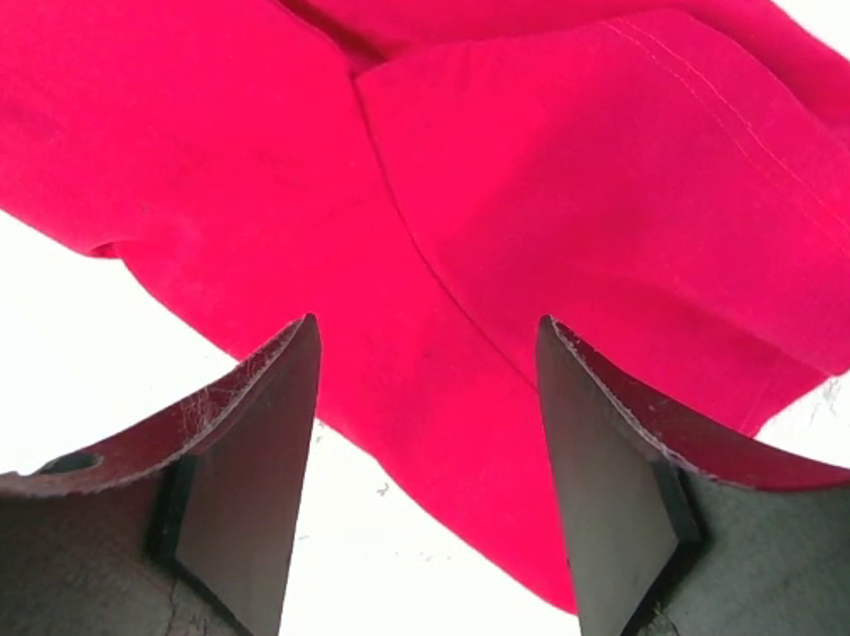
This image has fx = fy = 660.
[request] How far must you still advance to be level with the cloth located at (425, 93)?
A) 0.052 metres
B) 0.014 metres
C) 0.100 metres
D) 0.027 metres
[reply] C
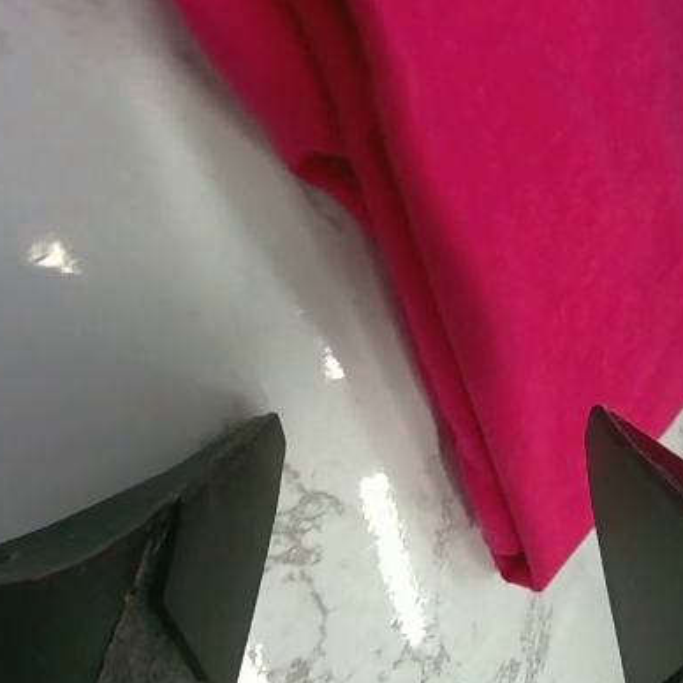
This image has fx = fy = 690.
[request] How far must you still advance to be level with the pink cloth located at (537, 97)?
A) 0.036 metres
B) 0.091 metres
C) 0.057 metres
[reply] C
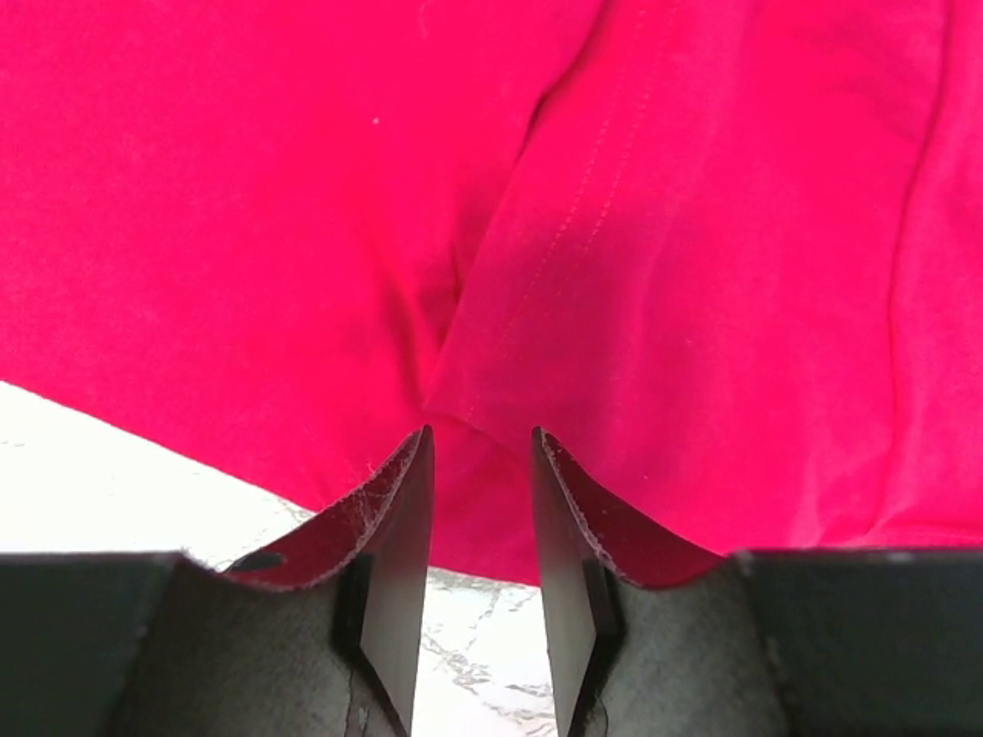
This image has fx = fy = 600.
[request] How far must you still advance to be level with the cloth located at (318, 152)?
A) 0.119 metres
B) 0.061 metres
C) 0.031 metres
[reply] B
